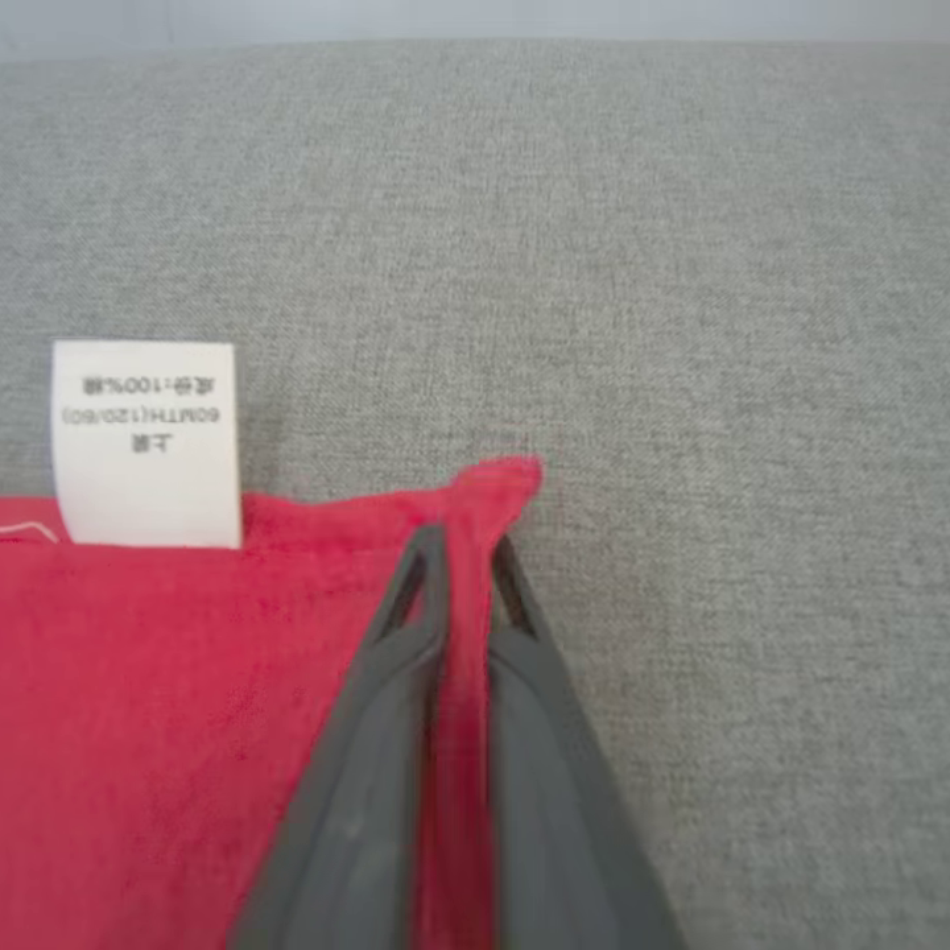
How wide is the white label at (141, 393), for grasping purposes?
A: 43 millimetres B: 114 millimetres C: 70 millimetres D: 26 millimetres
D
